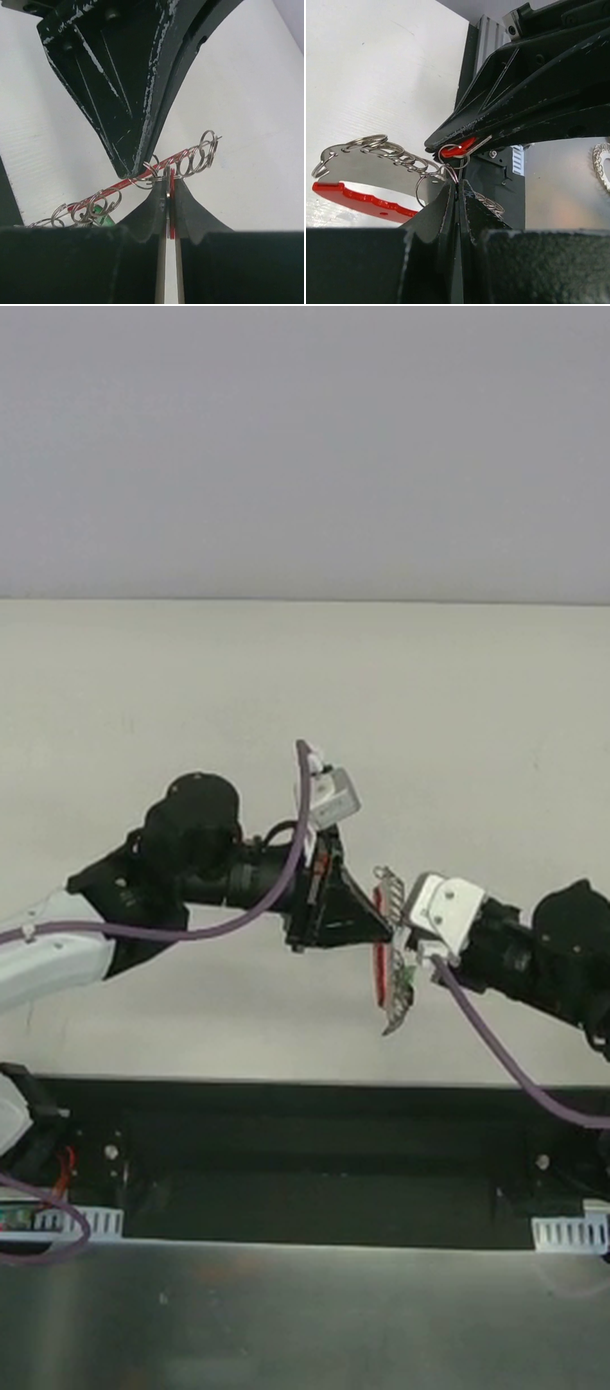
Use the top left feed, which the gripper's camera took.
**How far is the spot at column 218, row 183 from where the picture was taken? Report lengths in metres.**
0.406 m.

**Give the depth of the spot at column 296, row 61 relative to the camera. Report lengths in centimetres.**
60.0 cm.

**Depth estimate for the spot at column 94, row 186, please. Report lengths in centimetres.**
34.0 cm.

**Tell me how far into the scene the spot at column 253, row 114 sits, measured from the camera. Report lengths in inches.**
19.1 in.

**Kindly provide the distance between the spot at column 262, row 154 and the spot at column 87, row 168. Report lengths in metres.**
0.323 m.

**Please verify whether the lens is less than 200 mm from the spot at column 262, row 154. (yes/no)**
No.

